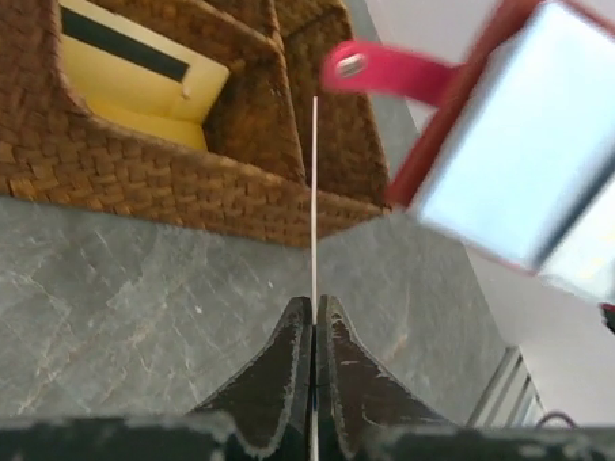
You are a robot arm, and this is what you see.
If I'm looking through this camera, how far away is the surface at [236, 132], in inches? About 14.7 in.
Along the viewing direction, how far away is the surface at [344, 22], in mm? That's 468 mm.
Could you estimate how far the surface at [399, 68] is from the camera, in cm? Its depth is about 24.1 cm.
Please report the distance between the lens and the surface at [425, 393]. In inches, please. The depth is 21.0 in.
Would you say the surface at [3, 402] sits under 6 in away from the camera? no
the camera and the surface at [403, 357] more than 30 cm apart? yes
